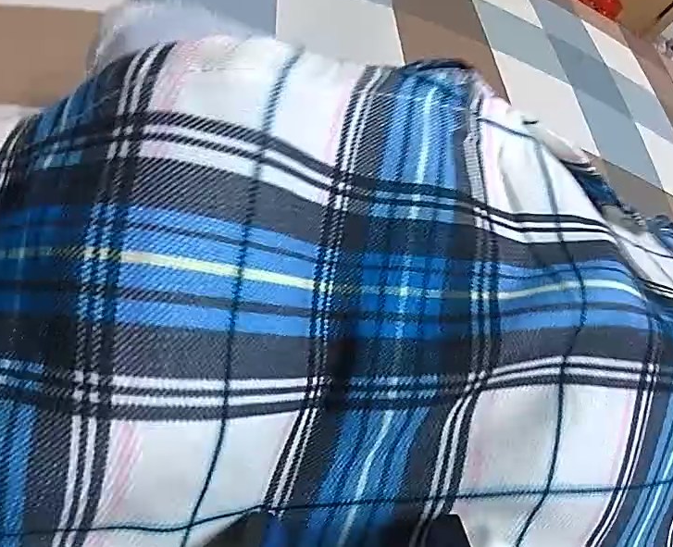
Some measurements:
I need to know which of pixel <579, 125> and pixel <323, 453> is farther from the camera.
=> pixel <579, 125>
Please tell me the depth of pixel <347, 372> as seen from the camera.
=> 10.7cm
Which one's nearer, pixel <362, 329> or pixel <471, 35>?
=> pixel <362, 329>
please estimate depth for pixel <440, 22>
=> 24.7cm
